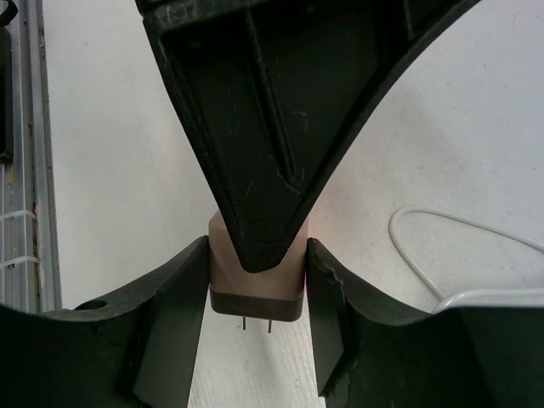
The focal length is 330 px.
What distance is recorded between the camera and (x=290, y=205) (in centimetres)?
10.6

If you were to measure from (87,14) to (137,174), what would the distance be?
25.7cm

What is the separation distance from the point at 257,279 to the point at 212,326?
0.157 metres

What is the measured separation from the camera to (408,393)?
0.047 meters

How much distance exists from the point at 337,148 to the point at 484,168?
311 mm

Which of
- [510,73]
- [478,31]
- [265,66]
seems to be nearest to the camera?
[265,66]

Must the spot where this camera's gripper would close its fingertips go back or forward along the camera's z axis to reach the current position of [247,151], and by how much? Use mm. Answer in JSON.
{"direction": "back", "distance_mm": 51}

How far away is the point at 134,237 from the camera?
0.298m

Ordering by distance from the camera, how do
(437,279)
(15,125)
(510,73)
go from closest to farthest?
(437,279) < (15,125) < (510,73)

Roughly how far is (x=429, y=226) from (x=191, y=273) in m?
0.263

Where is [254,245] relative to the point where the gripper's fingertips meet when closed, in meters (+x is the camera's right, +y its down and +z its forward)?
(0.000, -0.005, -0.039)

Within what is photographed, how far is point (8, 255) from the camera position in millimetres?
290

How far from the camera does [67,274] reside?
0.929 feet

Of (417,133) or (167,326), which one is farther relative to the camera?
(417,133)

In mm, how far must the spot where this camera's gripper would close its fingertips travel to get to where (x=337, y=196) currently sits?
187

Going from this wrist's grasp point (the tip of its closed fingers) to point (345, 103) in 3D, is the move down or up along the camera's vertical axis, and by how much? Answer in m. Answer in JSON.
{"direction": "up", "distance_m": 0.047}

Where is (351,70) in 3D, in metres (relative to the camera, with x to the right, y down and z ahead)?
(0.022, -0.039, 0.093)

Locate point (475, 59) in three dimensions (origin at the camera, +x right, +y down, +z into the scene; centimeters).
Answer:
(25.0, -18.4, 40.4)

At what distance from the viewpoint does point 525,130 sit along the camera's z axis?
0.360 m

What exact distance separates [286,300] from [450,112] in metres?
0.334

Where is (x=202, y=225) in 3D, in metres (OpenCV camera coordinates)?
(-0.063, 0.015, 0.304)

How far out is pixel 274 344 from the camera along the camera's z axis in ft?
0.866

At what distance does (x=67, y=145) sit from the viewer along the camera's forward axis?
337mm

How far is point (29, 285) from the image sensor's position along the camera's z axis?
0.920ft

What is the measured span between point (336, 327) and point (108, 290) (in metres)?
0.254

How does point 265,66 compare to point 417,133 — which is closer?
point 265,66

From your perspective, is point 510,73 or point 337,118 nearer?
point 337,118
